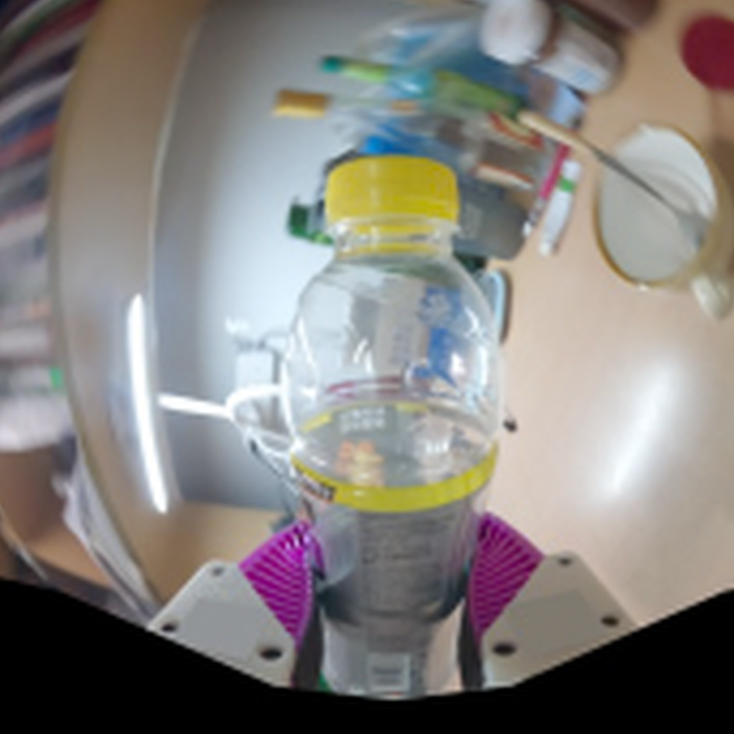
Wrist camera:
the pale tabletop located at [573, 394] → the point at [663, 164] length:
20.5 centimeters
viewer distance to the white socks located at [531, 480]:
Not visible
